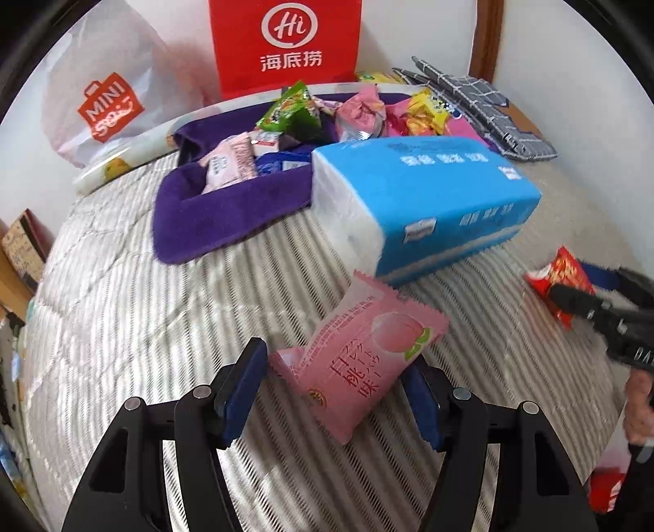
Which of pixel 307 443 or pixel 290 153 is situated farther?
pixel 290 153

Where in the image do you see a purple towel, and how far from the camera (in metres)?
(213,217), 0.146 metres

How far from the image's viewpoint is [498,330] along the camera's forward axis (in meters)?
0.130

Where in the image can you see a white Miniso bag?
(106,94)

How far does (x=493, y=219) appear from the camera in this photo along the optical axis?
0.129m

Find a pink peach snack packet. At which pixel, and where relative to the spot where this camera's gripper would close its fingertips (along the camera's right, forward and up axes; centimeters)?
(360, 360), offset (1.1, -3.6, 0.3)

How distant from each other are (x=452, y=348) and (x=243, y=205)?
0.154m

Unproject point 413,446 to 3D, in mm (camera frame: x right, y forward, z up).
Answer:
(39, 96, -80)

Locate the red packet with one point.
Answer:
(560,278)

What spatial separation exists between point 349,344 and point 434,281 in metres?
0.081

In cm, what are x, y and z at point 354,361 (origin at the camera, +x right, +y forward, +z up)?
(0.9, 9.5, -3.3)

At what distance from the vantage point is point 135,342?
120 millimetres

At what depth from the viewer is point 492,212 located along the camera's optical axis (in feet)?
0.399

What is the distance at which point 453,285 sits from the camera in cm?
14.9

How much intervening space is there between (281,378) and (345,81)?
0.438m

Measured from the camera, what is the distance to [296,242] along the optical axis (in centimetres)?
16.9

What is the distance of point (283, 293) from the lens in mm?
145

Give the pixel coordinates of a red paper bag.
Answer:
[286,45]

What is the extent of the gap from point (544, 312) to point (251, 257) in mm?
217

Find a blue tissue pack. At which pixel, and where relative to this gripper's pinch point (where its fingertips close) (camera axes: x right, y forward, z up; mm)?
[425,201], offset (44, -22, 71)

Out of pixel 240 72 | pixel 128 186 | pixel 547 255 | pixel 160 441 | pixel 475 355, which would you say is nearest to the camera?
pixel 160 441

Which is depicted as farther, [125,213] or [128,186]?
[128,186]

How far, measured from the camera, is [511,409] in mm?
63
